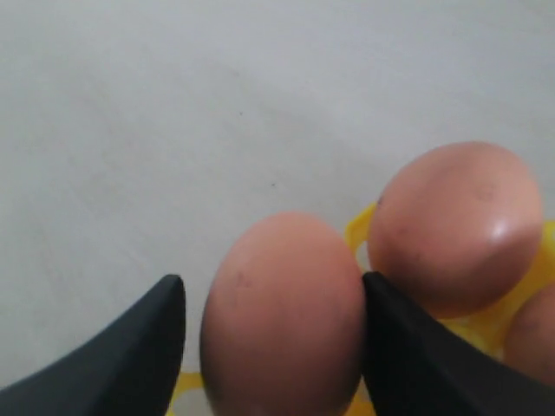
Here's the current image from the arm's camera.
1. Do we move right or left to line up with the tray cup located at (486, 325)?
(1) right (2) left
(1)
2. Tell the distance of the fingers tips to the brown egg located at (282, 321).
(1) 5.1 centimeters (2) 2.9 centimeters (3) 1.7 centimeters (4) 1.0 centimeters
(2)
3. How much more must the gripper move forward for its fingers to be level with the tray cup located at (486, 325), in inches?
0.4 inches
